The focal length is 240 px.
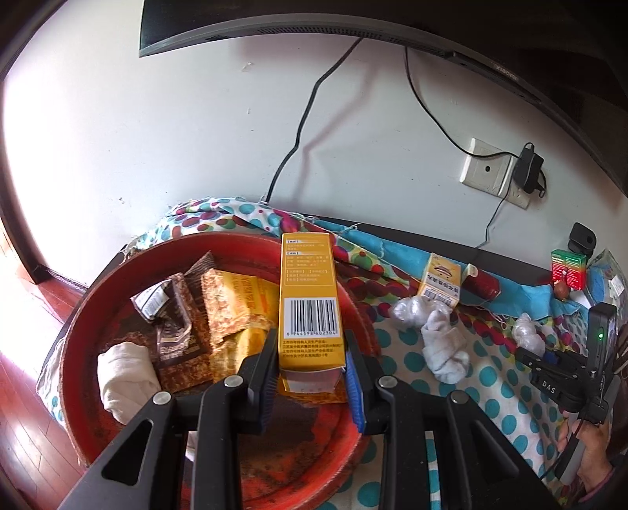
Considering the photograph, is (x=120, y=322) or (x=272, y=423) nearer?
(x=272, y=423)

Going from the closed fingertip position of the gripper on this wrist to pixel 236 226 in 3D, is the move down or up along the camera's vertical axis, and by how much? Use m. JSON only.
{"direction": "up", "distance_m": 0.098}

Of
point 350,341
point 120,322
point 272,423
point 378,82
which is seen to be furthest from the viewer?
point 378,82

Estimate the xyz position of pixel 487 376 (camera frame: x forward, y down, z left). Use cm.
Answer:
(20.4, 12.2, -20.6)

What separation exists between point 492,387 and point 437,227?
0.980 ft

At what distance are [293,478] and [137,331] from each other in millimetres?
221

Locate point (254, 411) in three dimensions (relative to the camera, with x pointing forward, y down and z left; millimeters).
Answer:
(68, 46, 18)

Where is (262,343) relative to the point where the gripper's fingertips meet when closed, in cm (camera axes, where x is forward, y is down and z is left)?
(2.2, 1.3, 3.1)

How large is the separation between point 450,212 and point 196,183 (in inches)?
19.01

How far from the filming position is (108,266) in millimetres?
478

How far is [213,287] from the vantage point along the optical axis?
18.8cm

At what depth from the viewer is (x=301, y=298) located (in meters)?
0.12

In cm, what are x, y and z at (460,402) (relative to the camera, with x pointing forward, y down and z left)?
(6.1, 4.5, -5.1)

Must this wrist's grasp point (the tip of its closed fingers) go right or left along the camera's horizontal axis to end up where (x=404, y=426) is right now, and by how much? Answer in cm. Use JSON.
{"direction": "right", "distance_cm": 2.8}

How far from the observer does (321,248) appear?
0.14 m

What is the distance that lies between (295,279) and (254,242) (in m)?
0.18

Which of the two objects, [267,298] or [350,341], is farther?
[267,298]

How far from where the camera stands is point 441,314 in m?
0.22

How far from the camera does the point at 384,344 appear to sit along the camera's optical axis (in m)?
0.24

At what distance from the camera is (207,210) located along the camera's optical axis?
0.35 meters

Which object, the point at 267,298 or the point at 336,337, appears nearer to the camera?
the point at 336,337

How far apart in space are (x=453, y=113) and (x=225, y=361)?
425mm

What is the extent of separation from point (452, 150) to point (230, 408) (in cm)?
42.2

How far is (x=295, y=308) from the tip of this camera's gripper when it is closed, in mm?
21

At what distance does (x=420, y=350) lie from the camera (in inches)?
9.32

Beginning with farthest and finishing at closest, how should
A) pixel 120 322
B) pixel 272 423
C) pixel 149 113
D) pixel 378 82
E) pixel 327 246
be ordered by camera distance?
1. pixel 149 113
2. pixel 378 82
3. pixel 120 322
4. pixel 272 423
5. pixel 327 246

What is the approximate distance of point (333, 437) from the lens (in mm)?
167
